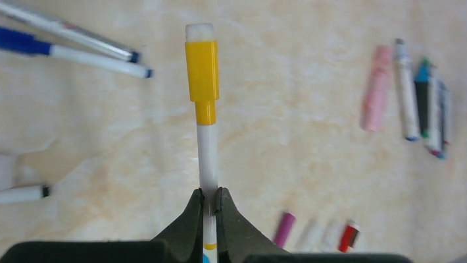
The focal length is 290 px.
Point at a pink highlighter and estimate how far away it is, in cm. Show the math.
Pixel: (377, 90)
Edge pixels: (369, 130), (386, 45)
Apparent span = √((386 - 369)² + (130 - 45)²) = 87 px
Actual span ≈ 11.5 cm
Distance = focal length × actual span / apparent span = 290 × 11.5 / 87 = 38.3 cm
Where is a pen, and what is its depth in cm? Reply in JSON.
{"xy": [15, 41], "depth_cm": 18.3}
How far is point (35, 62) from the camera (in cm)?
19.8
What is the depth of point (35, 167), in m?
0.203
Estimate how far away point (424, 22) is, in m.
0.402
